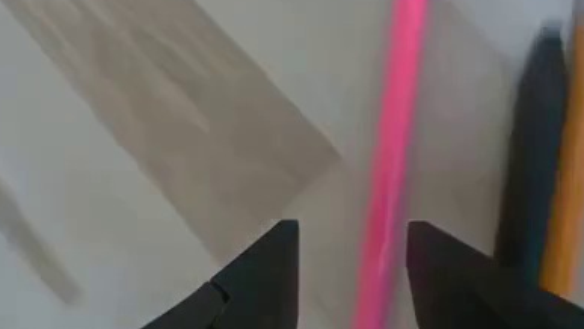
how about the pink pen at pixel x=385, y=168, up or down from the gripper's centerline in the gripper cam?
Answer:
Up.
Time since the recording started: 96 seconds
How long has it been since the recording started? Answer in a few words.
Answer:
96 seconds
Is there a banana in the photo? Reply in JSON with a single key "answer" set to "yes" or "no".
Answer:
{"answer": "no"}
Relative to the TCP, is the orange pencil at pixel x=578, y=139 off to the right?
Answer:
Yes.
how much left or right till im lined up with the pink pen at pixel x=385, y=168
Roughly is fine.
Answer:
Right 1 cm.
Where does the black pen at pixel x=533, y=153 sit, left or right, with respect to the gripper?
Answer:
Right.
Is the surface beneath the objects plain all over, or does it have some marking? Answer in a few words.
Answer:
Marked with darker beige-brown bands
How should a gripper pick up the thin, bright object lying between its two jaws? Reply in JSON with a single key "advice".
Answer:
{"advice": "Close the jaws gently across its narrow width, keeping it centred so it does not roll or slip."}
